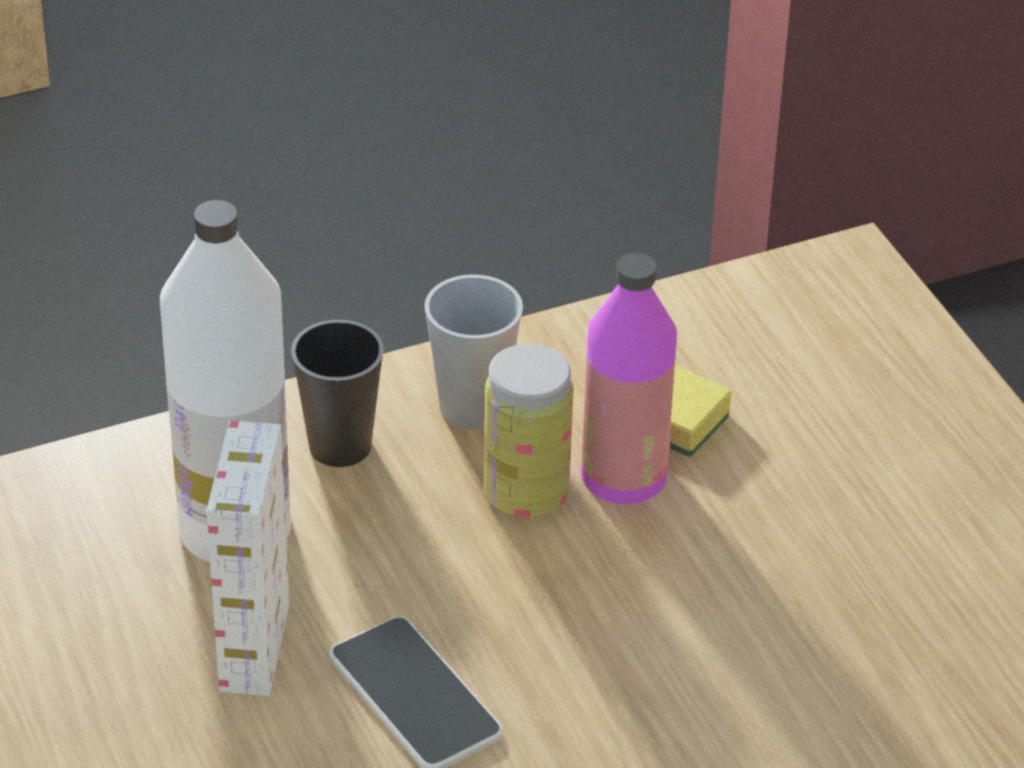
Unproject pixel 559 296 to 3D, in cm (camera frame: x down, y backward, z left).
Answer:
(-11.8, -396.5, -6.4)

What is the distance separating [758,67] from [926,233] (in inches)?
15.31

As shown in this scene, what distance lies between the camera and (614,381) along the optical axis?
2239mm

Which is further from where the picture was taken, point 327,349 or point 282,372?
point 327,349

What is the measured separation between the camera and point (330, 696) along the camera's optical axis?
2.164m

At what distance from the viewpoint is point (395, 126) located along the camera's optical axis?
13.922 feet

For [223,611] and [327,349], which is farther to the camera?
[327,349]

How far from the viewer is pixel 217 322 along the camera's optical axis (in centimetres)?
210.6

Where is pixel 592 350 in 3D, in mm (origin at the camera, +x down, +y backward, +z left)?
(-26, -2240, -61)

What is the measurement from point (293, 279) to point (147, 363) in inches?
9.96

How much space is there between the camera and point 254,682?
7.067ft

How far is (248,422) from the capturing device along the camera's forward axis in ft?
6.917

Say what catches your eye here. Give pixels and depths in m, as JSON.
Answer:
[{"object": "jar", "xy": [528, 430], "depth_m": 2.239}, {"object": "bottle", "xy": [219, 360], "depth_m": 2.123}]

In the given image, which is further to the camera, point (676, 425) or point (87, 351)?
point (87, 351)

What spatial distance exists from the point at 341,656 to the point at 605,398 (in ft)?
0.936

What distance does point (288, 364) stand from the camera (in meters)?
3.852

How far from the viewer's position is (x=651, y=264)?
2205mm

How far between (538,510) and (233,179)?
6.338 ft
